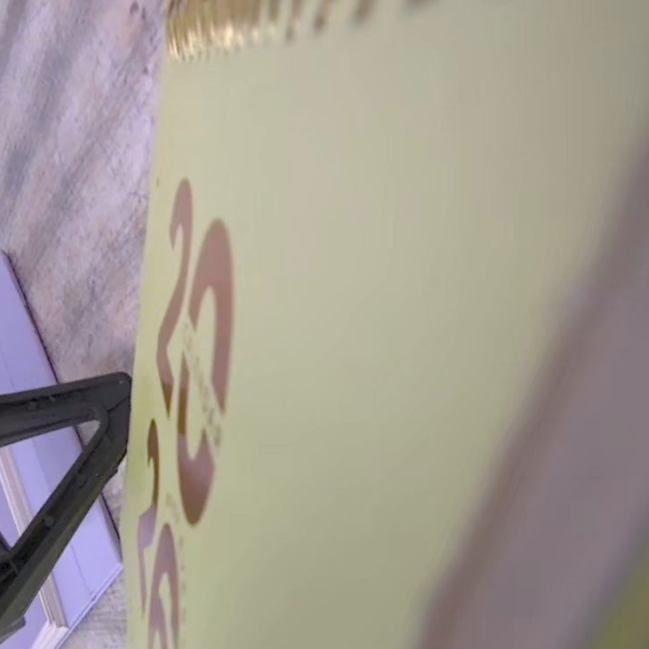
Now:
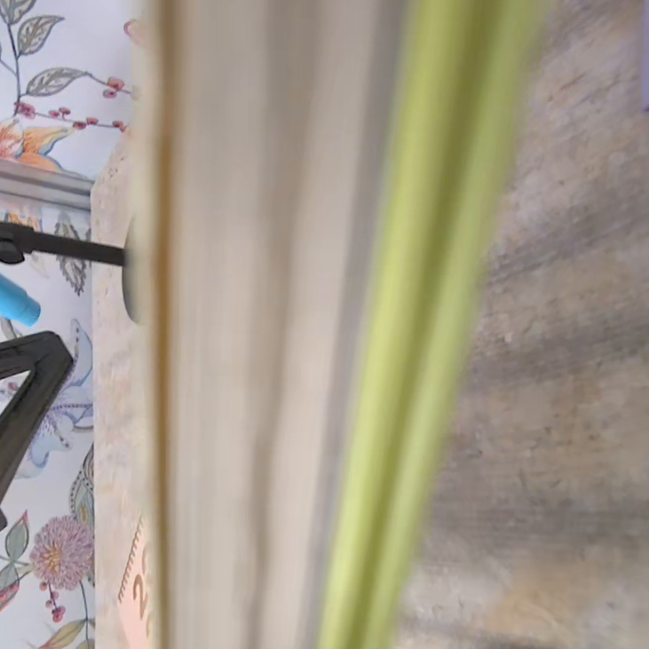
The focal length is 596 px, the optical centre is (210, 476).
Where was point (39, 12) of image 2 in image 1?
out of view
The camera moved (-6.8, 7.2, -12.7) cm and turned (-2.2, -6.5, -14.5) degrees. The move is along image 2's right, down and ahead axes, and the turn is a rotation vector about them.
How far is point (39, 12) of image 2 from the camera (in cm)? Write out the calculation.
Match in image 1: out of view, so can't triangulate
Estimated depth ≈ 53.9 cm
